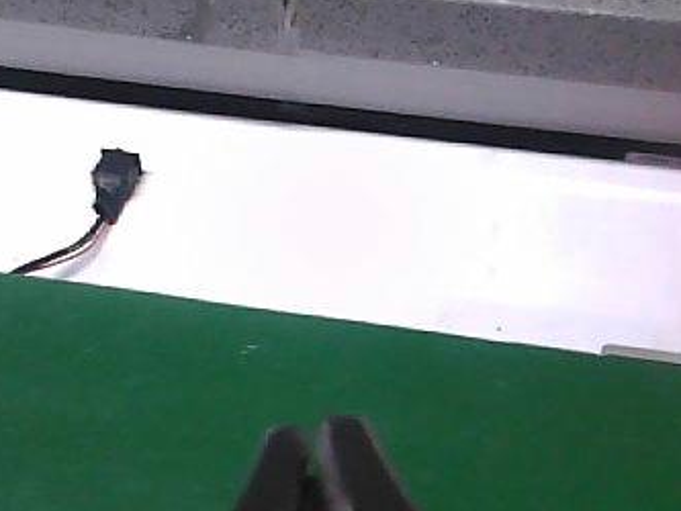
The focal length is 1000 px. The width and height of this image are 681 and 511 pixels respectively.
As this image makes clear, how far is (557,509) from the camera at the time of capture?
32.4cm

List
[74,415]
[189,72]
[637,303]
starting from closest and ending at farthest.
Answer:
[74,415], [637,303], [189,72]

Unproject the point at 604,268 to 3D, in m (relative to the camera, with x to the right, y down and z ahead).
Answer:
(0.123, 0.006, 0.476)

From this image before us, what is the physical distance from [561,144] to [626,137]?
0.033 m

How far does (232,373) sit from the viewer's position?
355 millimetres

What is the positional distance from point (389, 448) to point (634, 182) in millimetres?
243

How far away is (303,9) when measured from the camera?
1.557 ft

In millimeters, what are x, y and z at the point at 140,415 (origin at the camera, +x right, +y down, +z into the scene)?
(-69, 55, 345)

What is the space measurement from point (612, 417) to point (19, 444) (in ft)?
0.655

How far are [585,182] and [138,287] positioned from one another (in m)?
0.229

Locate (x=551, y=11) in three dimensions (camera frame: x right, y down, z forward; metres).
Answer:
(0.094, -0.110, 0.454)

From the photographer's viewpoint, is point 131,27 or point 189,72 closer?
point 131,27

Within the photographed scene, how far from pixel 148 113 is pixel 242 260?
0.398 ft

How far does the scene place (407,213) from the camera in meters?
0.500

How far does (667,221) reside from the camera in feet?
1.627

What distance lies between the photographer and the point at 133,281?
1.549ft

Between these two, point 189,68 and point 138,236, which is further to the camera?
point 189,68

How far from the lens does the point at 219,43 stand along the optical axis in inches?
19.64

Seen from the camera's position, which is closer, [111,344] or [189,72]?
[111,344]

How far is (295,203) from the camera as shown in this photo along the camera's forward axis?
0.504 meters

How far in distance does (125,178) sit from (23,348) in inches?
6.22

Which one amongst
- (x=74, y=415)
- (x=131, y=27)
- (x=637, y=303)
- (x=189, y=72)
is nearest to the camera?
(x=74, y=415)

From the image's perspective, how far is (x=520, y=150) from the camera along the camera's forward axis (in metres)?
0.530
